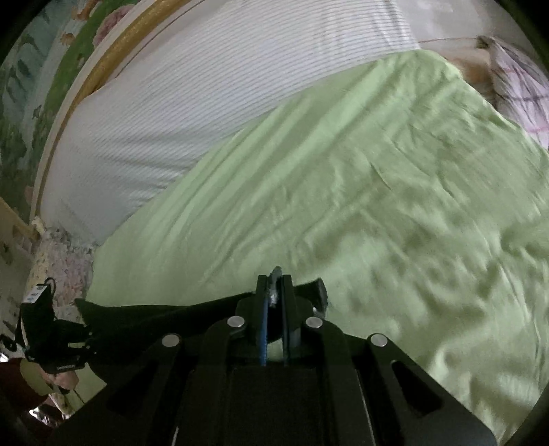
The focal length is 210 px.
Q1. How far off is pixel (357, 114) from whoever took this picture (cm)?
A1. Close to 29.5 centimetres.

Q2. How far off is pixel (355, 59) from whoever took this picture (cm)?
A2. Close to 32.9 centimetres.

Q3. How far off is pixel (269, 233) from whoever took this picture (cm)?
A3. Close to 26.6 centimetres.

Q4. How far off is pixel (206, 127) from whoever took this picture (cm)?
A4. Close to 41.1 centimetres.

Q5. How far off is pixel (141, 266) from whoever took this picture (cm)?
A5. Close to 42.9 centimetres.

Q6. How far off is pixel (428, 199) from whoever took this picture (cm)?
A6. Close to 17.2 centimetres.

